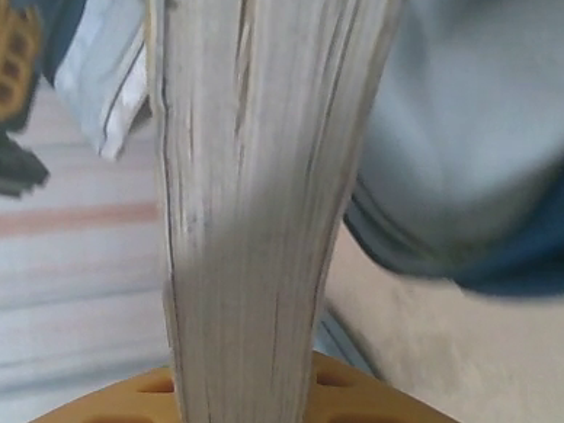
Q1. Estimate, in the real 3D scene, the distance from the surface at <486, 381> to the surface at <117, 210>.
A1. 23 in

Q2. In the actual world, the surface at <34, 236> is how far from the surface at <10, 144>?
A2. 22 in

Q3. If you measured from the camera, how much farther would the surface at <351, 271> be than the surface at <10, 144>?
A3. 11 in

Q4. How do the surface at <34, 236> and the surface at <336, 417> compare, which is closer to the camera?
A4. the surface at <336, 417>

